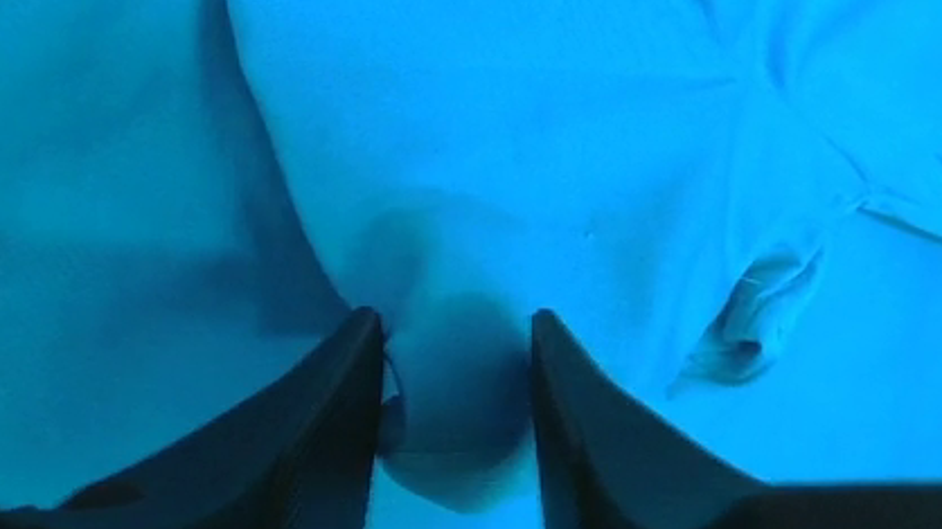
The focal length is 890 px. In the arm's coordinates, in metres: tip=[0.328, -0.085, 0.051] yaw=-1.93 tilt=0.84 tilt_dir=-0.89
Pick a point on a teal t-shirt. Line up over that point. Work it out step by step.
Teal t-shirt: pixel (503, 5)
Spot straight below the gripper: (450, 328)
Error right in the picture: about 0.026 m
Error up in the picture: about 0.055 m
Picture right, in the arm's axes = (cos(yaw), sin(yaw)) = (cos(-1.93), sin(-1.93)) = (-0.352, -0.936)
Picture up, in the arm's axes = (-sin(yaw), cos(yaw)) = (0.936, -0.352)
Move = error right * picture right + error up * picture up = 0.026 * (-0.352, -0.936) + 0.055 * (0.936, -0.352) = (0.042, -0.044) m
Target = tip + move = (0.328, -0.085) + (0.042, -0.044) = (0.370, -0.129) m
Distance to move = sqrt(0.042^2 + (-0.044)^2) = 0.061 m
Lined up before moving (within 0.02 m)? 0.061 >= 0.02, so no
